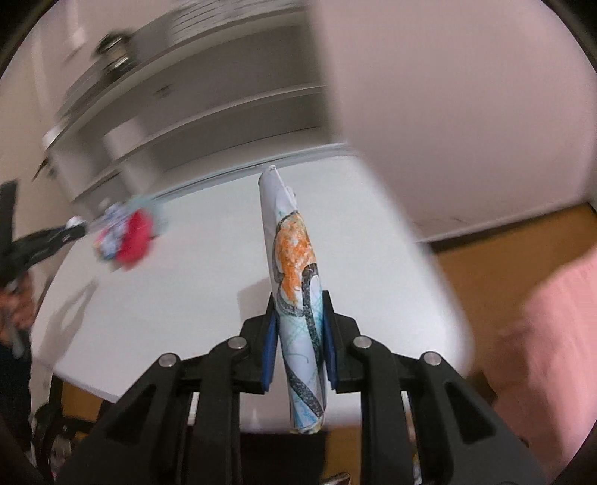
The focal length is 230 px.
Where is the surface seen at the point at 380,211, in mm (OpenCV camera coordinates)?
(95, -39, 259)

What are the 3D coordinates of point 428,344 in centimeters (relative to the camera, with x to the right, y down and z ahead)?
(9.7, 7.5, 14.2)

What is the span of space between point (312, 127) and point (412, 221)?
0.534 metres

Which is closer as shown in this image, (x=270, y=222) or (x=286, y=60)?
(x=270, y=222)

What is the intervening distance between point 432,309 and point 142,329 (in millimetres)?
291

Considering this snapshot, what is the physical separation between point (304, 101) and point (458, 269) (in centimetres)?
91.3

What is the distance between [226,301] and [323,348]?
14.6 centimetres

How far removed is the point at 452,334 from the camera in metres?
0.141

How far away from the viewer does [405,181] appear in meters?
0.687

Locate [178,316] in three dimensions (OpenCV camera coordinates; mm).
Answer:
(-126, 74, 207)

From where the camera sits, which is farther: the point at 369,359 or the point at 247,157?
the point at 247,157

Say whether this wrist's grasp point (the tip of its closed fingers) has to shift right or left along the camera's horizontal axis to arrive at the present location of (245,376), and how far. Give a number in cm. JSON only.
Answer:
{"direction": "left", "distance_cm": 1.8}

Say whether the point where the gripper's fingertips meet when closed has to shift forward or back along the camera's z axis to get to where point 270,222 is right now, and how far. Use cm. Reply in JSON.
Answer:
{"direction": "back", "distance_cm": 2.3}

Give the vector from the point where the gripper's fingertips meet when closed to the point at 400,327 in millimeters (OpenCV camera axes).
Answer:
(77, 28, 29)

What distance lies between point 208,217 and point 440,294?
0.314m

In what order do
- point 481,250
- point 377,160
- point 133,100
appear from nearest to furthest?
point 133,100, point 377,160, point 481,250

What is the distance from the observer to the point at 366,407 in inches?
1.94

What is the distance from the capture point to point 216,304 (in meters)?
0.211

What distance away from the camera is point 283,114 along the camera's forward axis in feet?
1.641

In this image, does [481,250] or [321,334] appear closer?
[321,334]

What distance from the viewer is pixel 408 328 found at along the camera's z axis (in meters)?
0.157

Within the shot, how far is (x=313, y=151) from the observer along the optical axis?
0.416m

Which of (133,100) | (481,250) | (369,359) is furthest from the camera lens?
(481,250)

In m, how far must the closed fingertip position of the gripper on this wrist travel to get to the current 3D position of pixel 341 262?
0.098

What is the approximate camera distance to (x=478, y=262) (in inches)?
33.10

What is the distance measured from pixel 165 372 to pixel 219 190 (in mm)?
368

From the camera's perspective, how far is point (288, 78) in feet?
1.431
